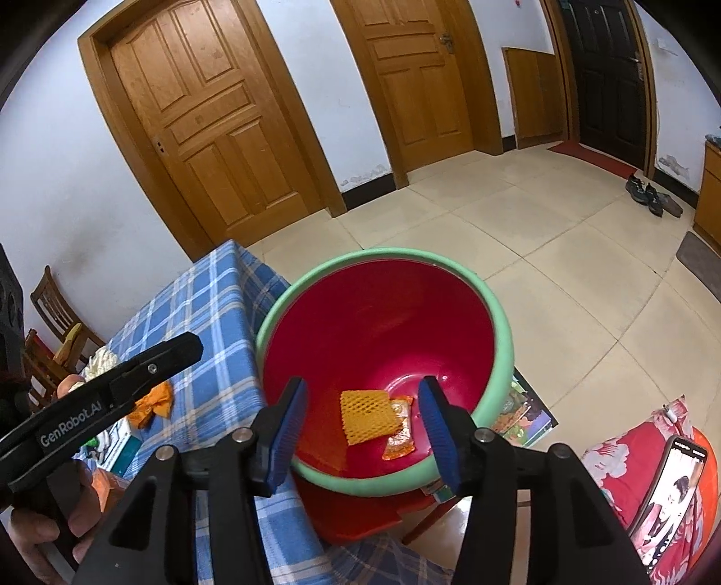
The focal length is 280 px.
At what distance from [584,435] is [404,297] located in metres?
0.629

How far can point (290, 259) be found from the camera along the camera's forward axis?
1447mm

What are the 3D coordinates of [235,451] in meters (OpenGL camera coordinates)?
(-0.036, -0.040, -0.066)

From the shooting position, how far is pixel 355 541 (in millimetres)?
180

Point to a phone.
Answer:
[672,491]

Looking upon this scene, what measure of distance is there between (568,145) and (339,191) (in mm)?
2106

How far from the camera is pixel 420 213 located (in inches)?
53.52

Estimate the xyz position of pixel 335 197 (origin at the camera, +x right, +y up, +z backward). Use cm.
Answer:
(-15.1, 68.5, -153.0)

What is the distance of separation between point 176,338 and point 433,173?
1.889 m

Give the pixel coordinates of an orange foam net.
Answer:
[367,416]

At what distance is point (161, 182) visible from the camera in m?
1.131

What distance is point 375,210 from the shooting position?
1.514 metres

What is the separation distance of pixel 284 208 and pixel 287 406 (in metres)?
1.781

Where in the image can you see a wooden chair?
(54, 310)

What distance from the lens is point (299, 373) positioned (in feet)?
1.086

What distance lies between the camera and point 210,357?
24.5 centimetres

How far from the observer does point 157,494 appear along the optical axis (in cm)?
4.5

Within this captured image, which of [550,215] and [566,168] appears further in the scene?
[566,168]

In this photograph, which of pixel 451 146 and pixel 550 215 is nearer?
pixel 550 215

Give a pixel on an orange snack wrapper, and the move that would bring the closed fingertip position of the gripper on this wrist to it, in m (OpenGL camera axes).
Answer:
[398, 438], offset (0.055, -0.153, -0.255)

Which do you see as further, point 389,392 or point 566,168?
point 566,168
